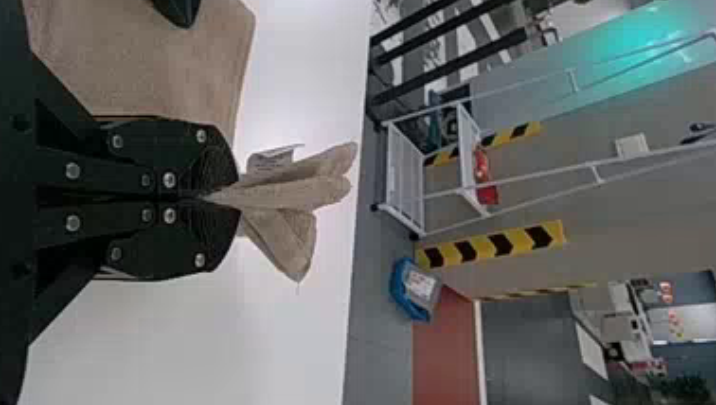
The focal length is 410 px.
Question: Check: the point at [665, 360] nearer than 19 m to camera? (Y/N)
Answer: Y

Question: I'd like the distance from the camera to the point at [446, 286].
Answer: Depth: 2.59 m.

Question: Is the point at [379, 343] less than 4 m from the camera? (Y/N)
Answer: Y

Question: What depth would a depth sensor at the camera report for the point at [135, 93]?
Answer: Roughly 0.32 m.

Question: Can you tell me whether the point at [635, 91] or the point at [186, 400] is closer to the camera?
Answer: The point at [186, 400] is the nearer one.

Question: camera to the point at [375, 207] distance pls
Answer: About 2.09 m from the camera.

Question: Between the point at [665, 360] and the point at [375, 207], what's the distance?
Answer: That's roughly 13.03 m.

